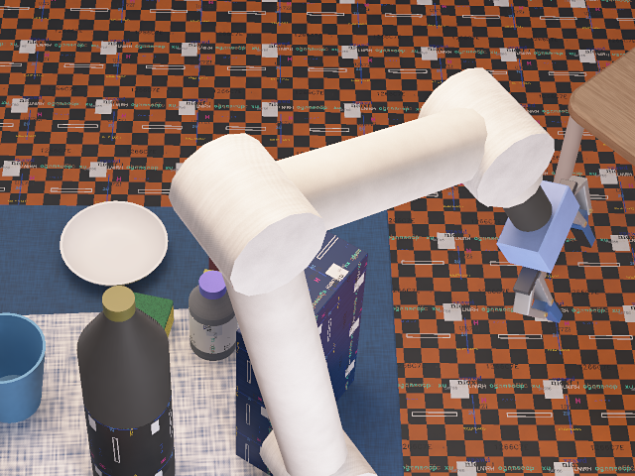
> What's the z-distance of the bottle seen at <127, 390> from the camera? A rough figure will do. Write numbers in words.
one hundred fifty centimetres
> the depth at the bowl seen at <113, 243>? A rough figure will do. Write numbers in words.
one hundred eighty-eight centimetres
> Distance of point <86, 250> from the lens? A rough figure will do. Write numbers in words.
one hundred eighty-eight centimetres
